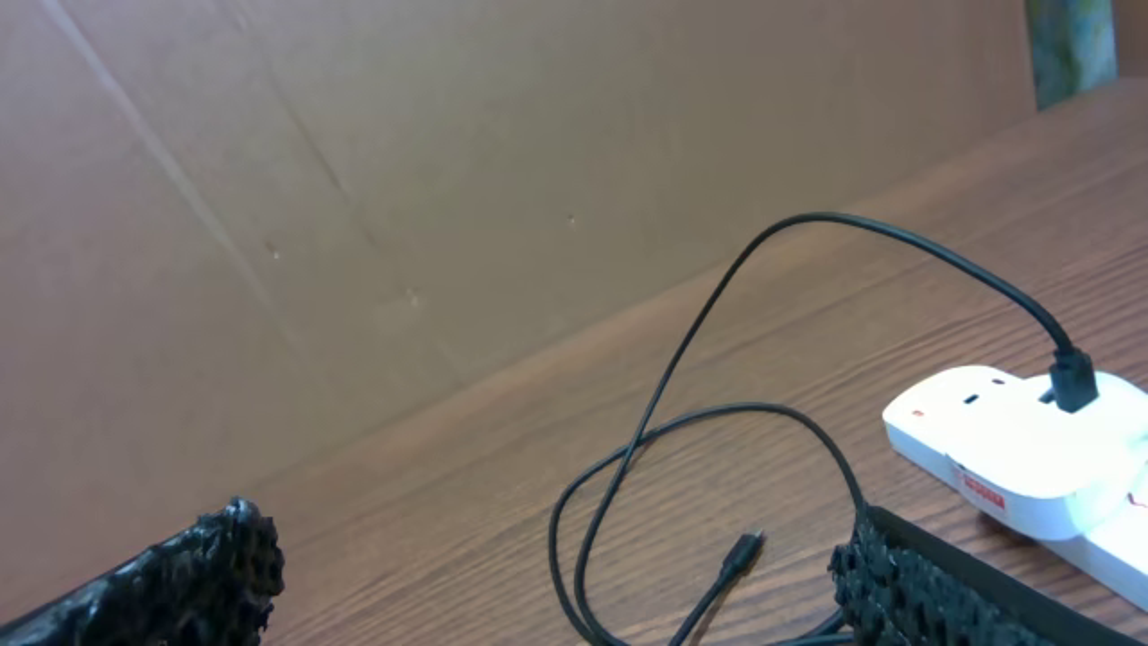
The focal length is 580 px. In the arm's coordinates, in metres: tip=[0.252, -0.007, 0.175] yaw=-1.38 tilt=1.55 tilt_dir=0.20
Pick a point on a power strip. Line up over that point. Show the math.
Power strip: at (1046, 465)
Where the gripper would land: below the picture
Error right in the picture ≈ 0.130 m
Error up in the picture ≈ 0.105 m
Picture right, in the arm's axes = (cos(yaw), sin(yaw)) = (cos(-1.38), sin(-1.38)) = (0.190, -0.982)
Picture up, in the arm's axes = (-sin(yaw), cos(yaw)) = (0.982, 0.190)
Move = error right * picture right + error up * picture up = 0.130 * (0.190, -0.982) + 0.105 * (0.982, 0.190) = (0.128, -0.108) m
Target = tip + move = (0.252, -0.007) + (0.128, -0.108) = (0.380, -0.115) m
Length of the move = sqrt(0.128^2 + (-0.108)^2) = 0.167 m
Already lined up (within 0.02 m)? 0.167 >= 0.02, so no
